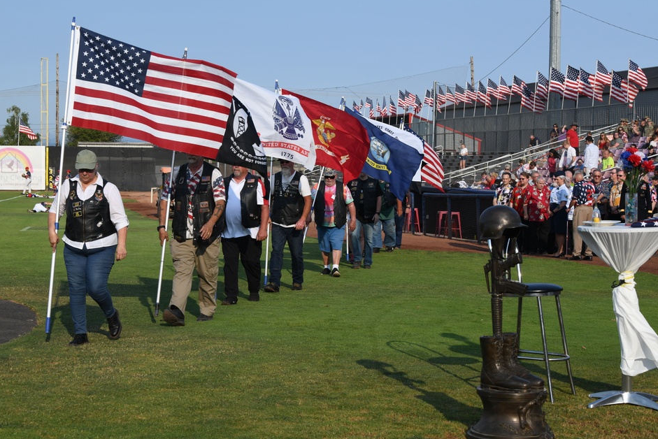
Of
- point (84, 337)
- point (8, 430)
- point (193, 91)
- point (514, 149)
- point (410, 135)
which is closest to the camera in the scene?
point (8, 430)

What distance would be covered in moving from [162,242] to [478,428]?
5.60 meters

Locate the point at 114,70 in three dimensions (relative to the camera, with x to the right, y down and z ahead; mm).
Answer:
(-2393, -1656, 9579)

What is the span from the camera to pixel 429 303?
11.8 meters

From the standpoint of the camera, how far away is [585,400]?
643 cm

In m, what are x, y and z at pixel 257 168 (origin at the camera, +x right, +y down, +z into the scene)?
(-0.95, -0.68, 11.44)

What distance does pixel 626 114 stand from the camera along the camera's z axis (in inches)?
1324

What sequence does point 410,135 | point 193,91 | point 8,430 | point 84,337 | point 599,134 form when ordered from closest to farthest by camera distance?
point 8,430 < point 84,337 < point 193,91 < point 410,135 < point 599,134

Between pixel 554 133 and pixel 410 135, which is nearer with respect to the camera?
pixel 410 135

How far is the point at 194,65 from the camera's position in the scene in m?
10.4

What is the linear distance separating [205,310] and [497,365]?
537cm

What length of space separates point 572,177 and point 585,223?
55.2 ft

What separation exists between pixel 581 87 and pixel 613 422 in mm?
32220

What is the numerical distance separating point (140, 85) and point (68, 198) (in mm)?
2054

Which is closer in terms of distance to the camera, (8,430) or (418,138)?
(8,430)

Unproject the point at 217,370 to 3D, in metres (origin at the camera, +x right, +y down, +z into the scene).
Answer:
(-0.96, 1.29, 7.38)

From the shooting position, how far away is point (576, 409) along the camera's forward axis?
6.19 m

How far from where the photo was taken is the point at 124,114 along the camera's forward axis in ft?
31.6

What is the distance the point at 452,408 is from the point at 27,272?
34.6ft

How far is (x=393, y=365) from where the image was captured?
766 cm

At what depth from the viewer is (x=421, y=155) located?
14919mm

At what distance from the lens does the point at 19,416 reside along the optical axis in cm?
581

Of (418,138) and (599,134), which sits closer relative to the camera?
(418,138)
